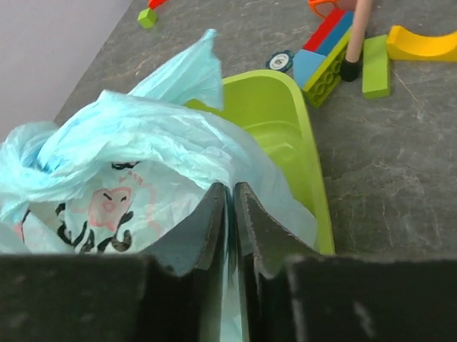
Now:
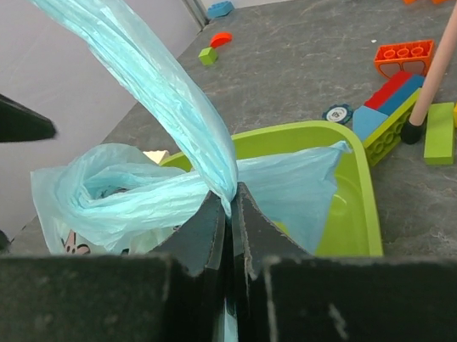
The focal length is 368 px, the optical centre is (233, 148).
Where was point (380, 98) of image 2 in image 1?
[318, 39]
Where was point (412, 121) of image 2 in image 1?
[348, 59]
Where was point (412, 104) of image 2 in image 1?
[347, 42]
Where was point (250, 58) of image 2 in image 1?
[190, 14]
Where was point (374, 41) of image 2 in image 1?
out of view
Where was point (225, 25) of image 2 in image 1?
out of view
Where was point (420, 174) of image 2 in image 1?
[360, 109]
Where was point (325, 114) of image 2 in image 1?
[268, 62]
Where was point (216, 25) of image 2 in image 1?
out of view
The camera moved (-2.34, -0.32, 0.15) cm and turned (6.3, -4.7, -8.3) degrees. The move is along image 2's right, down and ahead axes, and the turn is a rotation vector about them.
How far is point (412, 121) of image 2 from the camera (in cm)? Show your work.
Same point in image 1: (348, 59)
Lens distortion: small
With the camera's turn undone = (348, 59) rotated by (-6.3, 4.7, 8.3) degrees = (389, 119)
Disparity in x = 389 - 412 = -23 px
Pixels from centre = 389 - 233 = 156 px
Depth = (focal length * move right - pixels from centre * move ahead) / disparity = (368 * (-2.34) - 156 * 0.15) / (-23) = (-861.12 - 23.4) / (-23) = -884.52 / (-23) = 38.5 cm
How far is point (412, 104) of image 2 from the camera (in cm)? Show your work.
Same point in image 1: (347, 42)
Lens distortion: small
With the camera's turn undone = (347, 42) rotated by (-6.3, 4.7, 8.3) degrees = (389, 102)
Disparity in x = 389 - 412 = -23 px
Pixels from centre = 389 - 233 = 156 px
Depth = (focal length * move right - pixels from centre * move ahead) / disparity = (368 * (-2.34) - 156 * 0.15) / (-23) = (-861.12 - 23.4) / (-23) = -884.52 / (-23) = 38.5 cm
